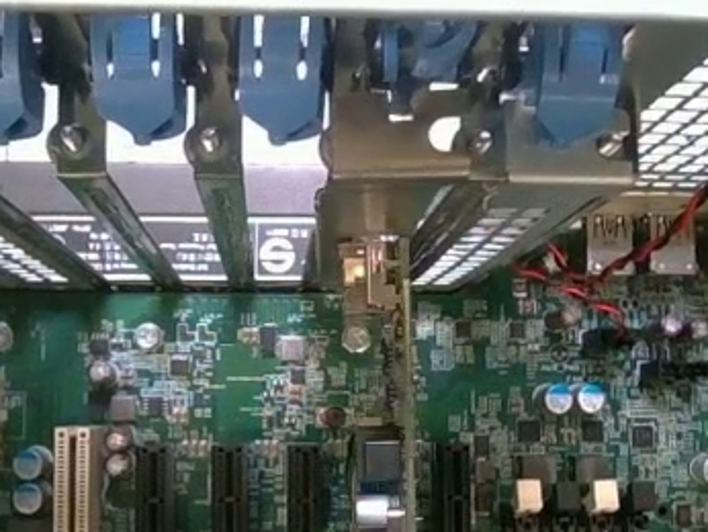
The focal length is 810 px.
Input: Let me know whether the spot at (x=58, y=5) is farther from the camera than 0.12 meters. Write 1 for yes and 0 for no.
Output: 0
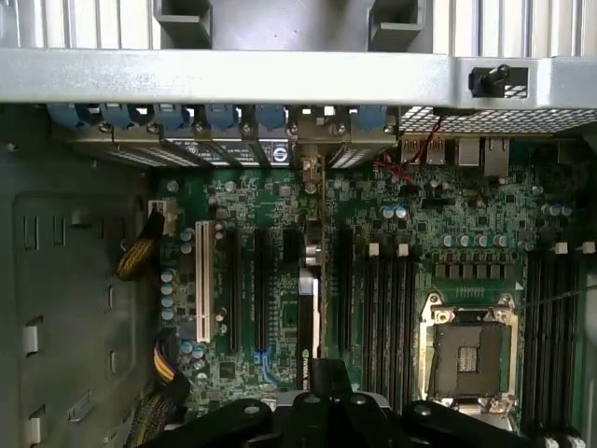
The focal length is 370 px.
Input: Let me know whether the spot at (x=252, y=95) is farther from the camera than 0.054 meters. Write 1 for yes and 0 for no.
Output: 1
